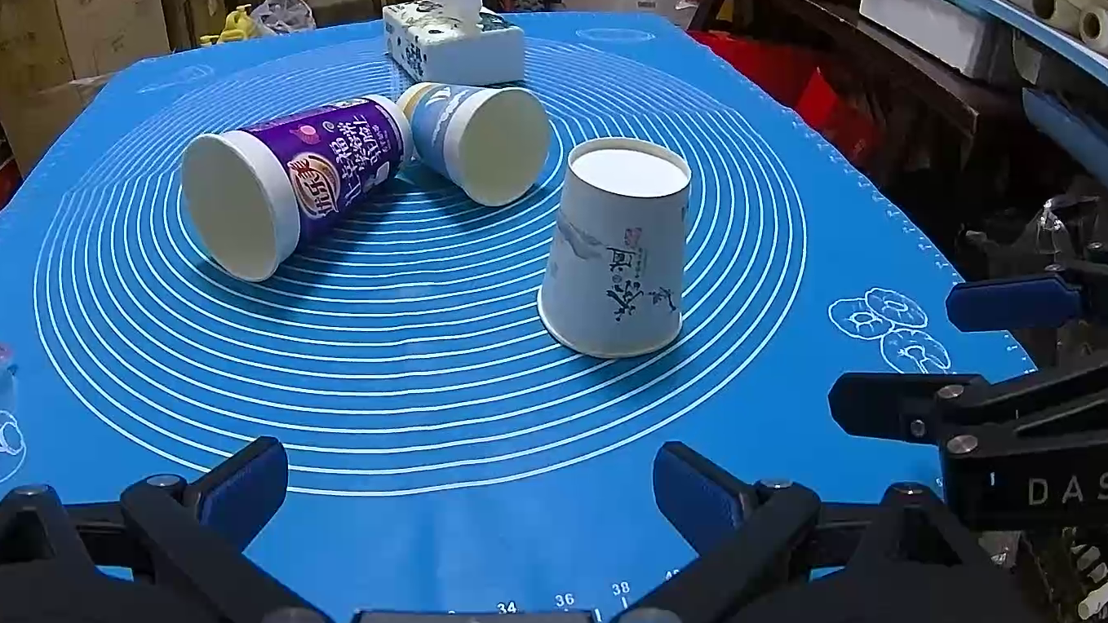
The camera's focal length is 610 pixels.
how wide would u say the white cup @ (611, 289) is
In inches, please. 2.2 inches
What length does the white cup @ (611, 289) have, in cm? 9.6 centimetres
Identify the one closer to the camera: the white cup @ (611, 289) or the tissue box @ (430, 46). The white cup
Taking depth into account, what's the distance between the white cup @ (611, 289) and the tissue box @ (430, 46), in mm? 306 millimetres
